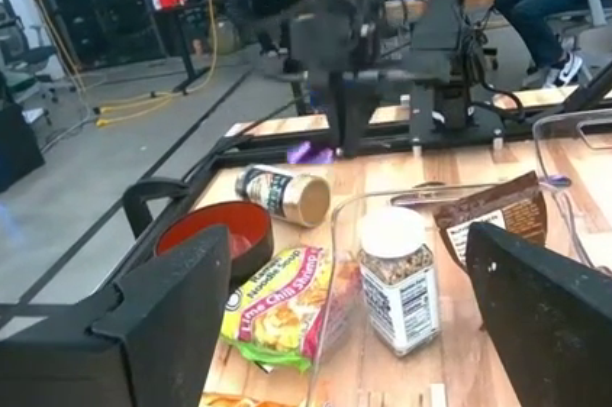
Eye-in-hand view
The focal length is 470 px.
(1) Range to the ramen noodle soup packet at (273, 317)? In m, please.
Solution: 0.368m
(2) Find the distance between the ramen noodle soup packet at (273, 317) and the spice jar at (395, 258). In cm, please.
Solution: 11.5cm
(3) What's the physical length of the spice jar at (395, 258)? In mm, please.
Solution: 111mm
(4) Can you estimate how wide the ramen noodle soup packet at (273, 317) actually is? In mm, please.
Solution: 112mm
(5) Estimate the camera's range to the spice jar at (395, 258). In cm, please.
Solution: 32.0cm
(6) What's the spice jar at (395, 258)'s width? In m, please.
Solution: 0.054m
